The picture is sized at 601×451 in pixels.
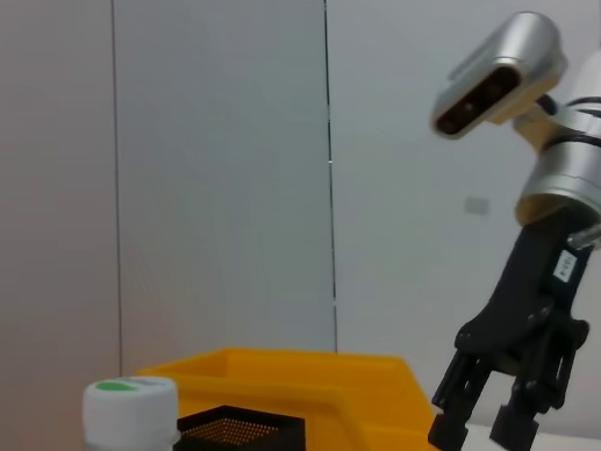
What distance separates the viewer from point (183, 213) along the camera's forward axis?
0.718 meters

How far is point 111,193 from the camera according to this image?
0.633 m

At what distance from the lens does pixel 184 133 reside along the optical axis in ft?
2.372

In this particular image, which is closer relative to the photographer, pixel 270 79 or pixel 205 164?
pixel 205 164

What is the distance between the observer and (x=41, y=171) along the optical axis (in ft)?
1.868

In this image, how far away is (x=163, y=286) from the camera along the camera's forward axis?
0.687 m

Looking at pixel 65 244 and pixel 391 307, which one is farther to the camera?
pixel 391 307

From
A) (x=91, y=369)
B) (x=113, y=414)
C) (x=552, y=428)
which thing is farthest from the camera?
(x=552, y=428)

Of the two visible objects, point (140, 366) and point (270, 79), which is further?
point (270, 79)

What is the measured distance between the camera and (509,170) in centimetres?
88.1

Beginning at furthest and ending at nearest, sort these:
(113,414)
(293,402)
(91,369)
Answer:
(91,369) → (293,402) → (113,414)

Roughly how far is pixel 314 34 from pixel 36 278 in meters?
0.559

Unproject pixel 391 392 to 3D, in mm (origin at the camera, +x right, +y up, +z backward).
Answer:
(79, -146, -628)

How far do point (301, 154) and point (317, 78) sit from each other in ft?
0.393

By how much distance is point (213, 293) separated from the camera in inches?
29.66

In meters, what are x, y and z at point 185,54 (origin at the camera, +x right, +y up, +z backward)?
(-0.120, 0.179, -0.730)

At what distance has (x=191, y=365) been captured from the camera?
644 mm

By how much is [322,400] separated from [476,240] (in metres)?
0.450

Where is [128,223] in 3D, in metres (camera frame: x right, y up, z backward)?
(-0.159, 0.002, -0.650)

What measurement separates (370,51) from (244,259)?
35.3 centimetres

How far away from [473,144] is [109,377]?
529 mm

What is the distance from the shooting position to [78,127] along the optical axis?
604 mm

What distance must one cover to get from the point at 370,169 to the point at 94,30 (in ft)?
1.469
